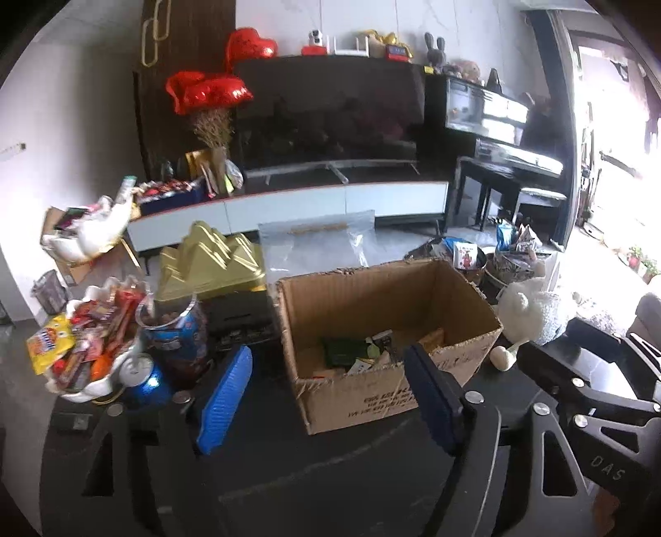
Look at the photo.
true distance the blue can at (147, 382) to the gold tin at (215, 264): 21.7 centimeters
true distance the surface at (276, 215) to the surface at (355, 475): 124.6 centimeters
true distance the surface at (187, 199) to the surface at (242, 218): 32.6 centimeters
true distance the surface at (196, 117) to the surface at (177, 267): 118.0 centimeters
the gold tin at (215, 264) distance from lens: 38.5 centimeters
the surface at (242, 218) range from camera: 126.6 centimeters
